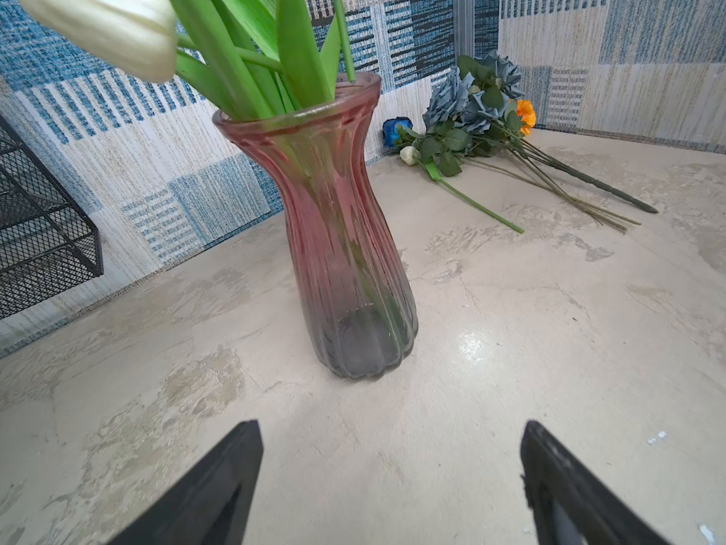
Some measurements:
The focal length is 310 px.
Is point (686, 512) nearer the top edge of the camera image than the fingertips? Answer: No.
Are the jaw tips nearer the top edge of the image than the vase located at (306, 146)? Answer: No.
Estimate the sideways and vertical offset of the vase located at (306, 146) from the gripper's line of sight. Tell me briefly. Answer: That's 1.6 inches left and 2.7 inches up.
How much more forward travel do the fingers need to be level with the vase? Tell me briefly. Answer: Looks like 4.1 inches.
